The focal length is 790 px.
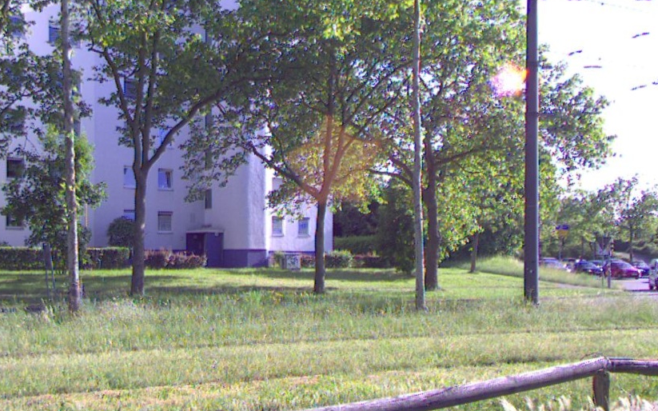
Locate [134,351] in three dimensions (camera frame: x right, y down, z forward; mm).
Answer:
(-2506, 1823, 9887)

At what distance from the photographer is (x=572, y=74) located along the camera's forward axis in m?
34.3

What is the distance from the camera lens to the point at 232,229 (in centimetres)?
5137

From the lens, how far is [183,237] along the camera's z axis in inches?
2085

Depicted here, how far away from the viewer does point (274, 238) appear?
193ft

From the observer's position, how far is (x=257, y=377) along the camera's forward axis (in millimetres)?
8234

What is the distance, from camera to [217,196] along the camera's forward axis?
5252 cm

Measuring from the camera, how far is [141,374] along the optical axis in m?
8.19

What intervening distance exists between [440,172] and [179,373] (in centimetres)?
3472

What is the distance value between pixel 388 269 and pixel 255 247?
9044 mm

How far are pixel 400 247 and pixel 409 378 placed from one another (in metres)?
40.6

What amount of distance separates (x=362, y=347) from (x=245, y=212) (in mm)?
41139

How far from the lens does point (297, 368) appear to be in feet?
30.6

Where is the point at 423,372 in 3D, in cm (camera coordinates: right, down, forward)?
(102, 179, 902)

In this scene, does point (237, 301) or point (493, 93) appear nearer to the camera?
point (237, 301)

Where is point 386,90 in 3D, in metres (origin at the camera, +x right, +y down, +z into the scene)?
(2.30, -4.62, 34.53)

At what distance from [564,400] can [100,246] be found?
37.9 m

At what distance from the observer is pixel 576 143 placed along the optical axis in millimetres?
33736

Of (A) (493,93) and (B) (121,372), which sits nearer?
(B) (121,372)

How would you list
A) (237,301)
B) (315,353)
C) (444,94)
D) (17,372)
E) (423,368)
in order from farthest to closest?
(444,94) → (237,301) → (315,353) → (423,368) → (17,372)

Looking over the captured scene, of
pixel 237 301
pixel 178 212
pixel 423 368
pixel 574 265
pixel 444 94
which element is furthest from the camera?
pixel 574 265

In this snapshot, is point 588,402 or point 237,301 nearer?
point 588,402

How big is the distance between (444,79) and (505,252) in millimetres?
36760
